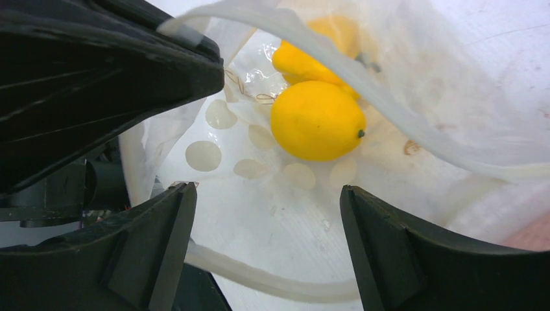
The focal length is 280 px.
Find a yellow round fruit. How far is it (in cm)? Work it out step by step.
Position in the image: (318, 116)
Edges: (270, 121), (365, 121)
Size in the image = 365 − 270 = 95 px
Actual size ≈ 7.7 cm
Depth = focal length × actual size ÷ size in the image = 280 × 7.7 ÷ 95 = 22.7 cm
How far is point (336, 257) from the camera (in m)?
0.277
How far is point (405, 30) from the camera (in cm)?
27.7
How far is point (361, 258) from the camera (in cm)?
11.6
